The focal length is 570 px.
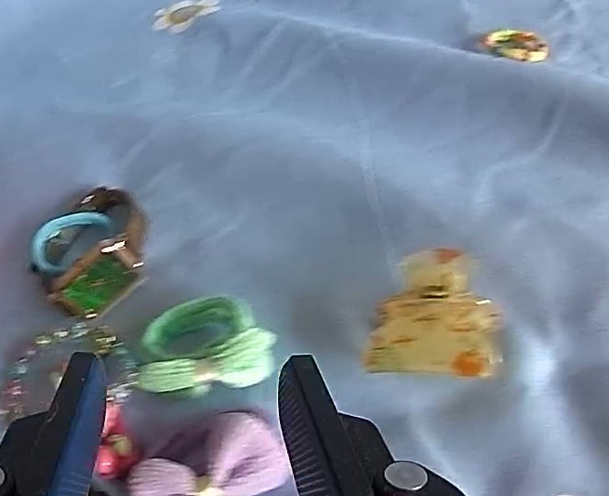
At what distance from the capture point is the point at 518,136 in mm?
210

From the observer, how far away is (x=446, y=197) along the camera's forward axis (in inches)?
7.81

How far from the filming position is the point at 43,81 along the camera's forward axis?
34.2 cm

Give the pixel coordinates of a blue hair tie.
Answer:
(63, 234)

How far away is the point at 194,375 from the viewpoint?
0.575ft

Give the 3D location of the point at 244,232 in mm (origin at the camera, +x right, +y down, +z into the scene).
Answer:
(-23, -6, 224)

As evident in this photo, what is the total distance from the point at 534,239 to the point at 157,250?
0.484 feet

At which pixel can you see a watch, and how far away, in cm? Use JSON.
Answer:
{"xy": [105, 267], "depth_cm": 22.1}

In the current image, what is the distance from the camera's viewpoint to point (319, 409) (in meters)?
0.105

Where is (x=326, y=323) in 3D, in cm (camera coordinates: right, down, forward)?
(0.8, 2.5, 19.3)

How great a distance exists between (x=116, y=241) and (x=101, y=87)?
139mm

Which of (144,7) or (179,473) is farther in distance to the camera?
(144,7)

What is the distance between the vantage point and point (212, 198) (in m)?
0.237

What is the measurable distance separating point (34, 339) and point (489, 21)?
0.265m

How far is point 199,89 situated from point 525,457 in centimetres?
23.2

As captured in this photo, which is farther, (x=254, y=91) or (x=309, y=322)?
(x=254, y=91)

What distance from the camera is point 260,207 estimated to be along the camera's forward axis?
0.227 m

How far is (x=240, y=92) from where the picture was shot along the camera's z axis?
277 millimetres

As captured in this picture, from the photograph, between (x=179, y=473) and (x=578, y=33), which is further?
(x=578, y=33)
